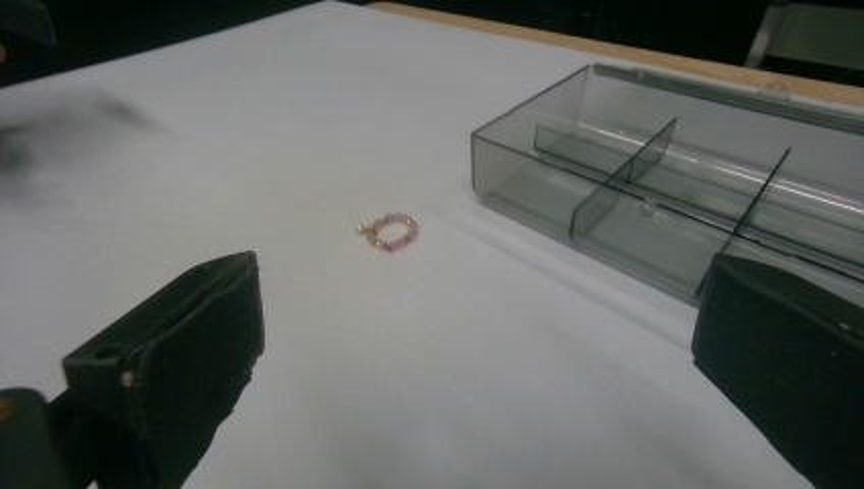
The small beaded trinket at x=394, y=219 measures 0.028 metres across.
